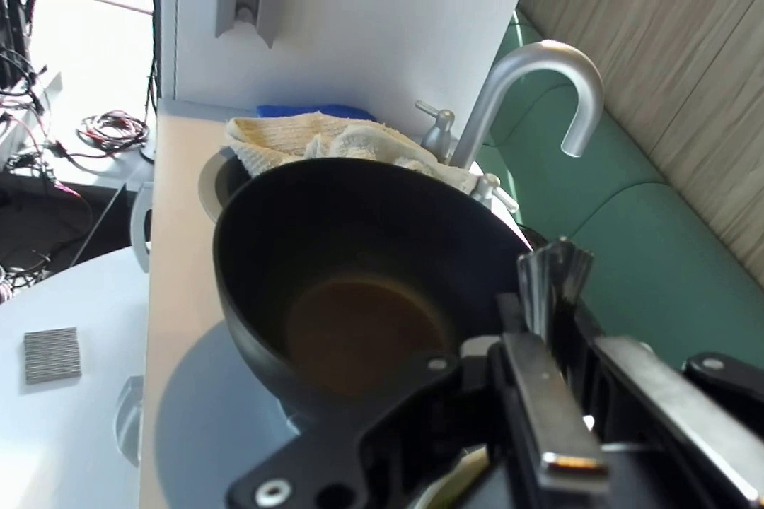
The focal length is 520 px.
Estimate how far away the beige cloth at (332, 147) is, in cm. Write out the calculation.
Physical size ≈ 16.5 cm
Endpoints: (227, 139), (433, 156)
Size in pixels = √((433 - 227)² + (156 - 139)²) = 207 px
Distance from the camera = focal length × physical size / size in pixels = 520 × 16.5 / 207 = 41.4 cm
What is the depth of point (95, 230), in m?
1.358
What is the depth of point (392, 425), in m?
0.093
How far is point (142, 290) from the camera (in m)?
0.824
